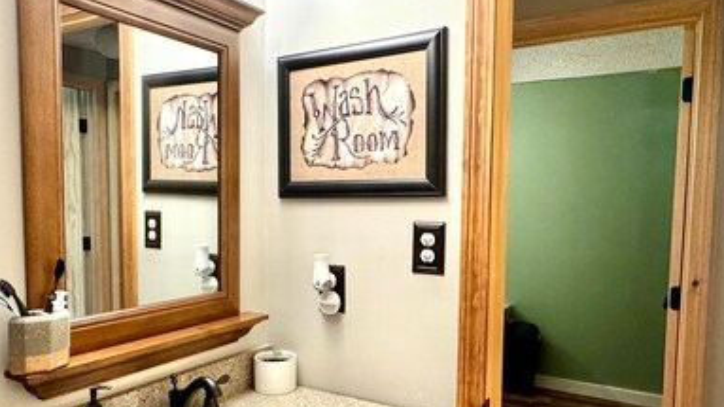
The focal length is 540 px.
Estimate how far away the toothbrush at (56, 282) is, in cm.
107.0
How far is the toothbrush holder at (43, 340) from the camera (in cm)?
100.1
